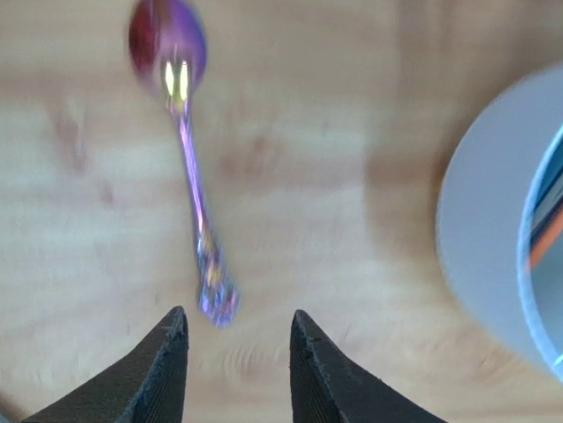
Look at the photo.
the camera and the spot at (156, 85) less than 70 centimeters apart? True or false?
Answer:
True
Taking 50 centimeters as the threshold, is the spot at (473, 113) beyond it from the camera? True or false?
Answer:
False
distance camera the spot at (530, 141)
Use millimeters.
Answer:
It's about 237 millimeters away.
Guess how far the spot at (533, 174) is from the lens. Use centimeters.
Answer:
Maybe 22 centimeters.
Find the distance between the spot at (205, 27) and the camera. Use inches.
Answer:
Somewhere near 11 inches.
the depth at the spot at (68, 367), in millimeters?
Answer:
The spot at (68, 367) sits about 291 millimeters away.
